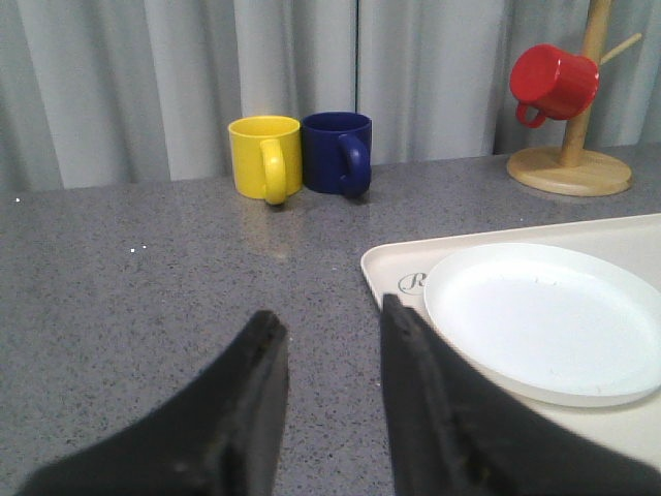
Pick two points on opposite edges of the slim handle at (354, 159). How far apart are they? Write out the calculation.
Real span ≈ 7.3 cm
Opposite edges: (353, 135), (356, 197)
Span in pixels = √((356 − 353)² + (197 − 135)²) = 62 px
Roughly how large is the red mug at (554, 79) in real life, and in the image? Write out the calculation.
Real span ≈ 8.7 cm
Opposite edges: (546, 44), (563, 119)
Span in pixels = √((563 − 546)² + (119 − 44)²) = 77 px
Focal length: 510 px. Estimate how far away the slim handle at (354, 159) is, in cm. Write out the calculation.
Distance from the camera = focal length × real span ÷ span in pixels = 510 × 7.3 ÷ 62 = 60.0 cm
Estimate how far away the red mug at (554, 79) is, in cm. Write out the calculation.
Distance from the camera = focal length × real span ÷ span in pixels = 510 × 8.7 ÷ 77 = 57.6 cm
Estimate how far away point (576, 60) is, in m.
0.560
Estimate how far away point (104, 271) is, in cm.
48.6
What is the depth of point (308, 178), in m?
0.643
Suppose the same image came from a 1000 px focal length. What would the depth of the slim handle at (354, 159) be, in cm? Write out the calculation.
Distance from the camera = focal length × real span ÷ span in pixels = 1000 × 7.3 ÷ 62 = 117.7 cm
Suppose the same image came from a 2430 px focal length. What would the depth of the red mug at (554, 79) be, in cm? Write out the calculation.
Distance from the camera = focal length × real span ÷ span in pixels = 2430 × 8.7 ÷ 77 = 274.6 cm
